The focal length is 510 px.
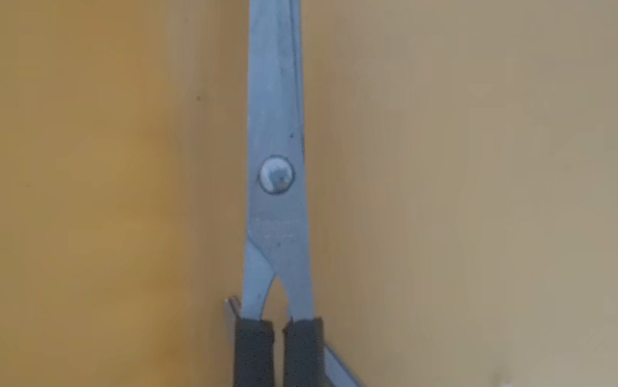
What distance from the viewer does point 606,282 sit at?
98 mm

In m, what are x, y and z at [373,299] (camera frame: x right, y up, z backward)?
(0.014, -0.022, -0.107)

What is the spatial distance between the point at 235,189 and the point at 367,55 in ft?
0.127

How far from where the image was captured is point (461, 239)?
10.4cm

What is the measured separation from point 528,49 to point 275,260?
62 mm

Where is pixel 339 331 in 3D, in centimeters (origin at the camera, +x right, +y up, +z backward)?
(0.6, -2.9, -10.8)

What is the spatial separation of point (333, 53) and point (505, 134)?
3.8 cm

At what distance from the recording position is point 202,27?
0.117 metres

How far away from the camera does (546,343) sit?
0.328ft

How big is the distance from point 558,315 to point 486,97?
4.2cm

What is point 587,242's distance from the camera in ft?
0.326

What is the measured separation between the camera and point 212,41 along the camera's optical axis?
11.7cm

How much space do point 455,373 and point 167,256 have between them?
0.066m

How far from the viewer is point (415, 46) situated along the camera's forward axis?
0.357ft

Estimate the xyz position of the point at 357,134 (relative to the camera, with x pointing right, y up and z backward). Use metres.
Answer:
(0.010, 0.011, -0.110)

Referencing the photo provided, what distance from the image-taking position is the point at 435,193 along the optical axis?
106mm

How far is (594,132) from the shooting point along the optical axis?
10.1cm

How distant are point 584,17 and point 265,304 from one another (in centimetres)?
8.1
